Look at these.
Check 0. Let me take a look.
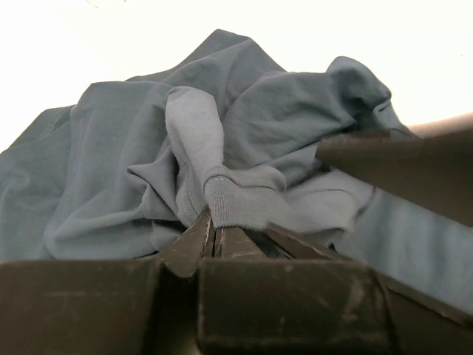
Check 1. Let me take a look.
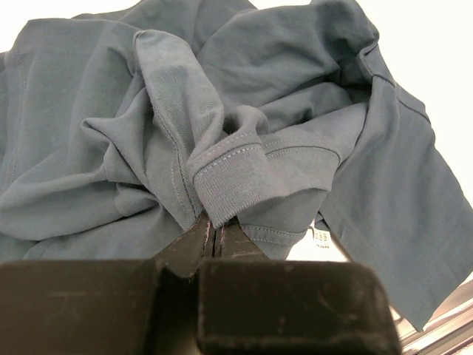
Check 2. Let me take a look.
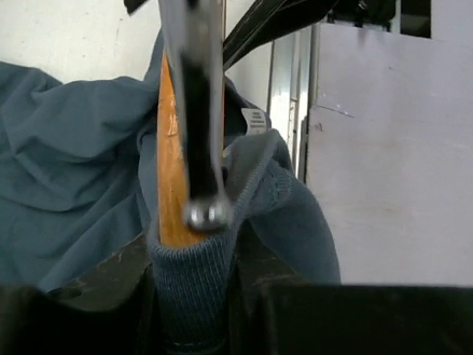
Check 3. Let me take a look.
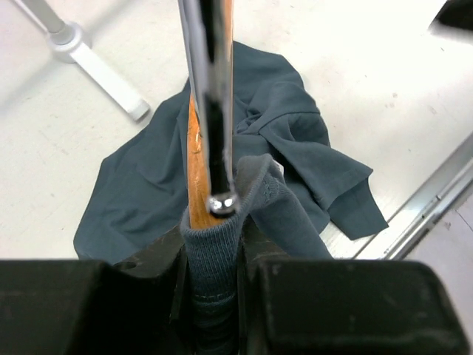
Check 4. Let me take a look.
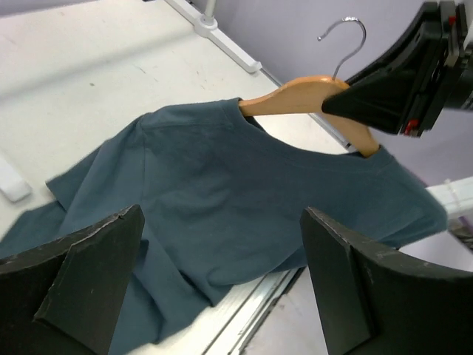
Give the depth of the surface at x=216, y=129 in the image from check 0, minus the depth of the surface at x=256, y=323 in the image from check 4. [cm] -28.6 centimeters.
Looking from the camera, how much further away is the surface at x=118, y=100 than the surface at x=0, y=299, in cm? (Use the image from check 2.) Approx. 33.6 centimeters.
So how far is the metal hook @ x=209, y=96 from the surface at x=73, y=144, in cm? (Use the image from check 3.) Approx. 42.8 centimeters.
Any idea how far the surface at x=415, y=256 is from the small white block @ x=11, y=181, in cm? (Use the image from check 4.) Approx. 77.1 centimeters.
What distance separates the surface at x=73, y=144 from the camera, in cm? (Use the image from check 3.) Approx. 42.7 centimeters.
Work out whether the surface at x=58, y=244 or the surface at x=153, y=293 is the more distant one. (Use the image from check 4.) The surface at x=153, y=293.
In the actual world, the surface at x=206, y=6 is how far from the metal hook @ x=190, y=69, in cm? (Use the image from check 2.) Approx. 1.1 centimeters.
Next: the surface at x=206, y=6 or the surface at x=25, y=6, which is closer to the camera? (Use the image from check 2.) The surface at x=206, y=6.
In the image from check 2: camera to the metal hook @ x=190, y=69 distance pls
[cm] Approx. 7.2 centimeters.
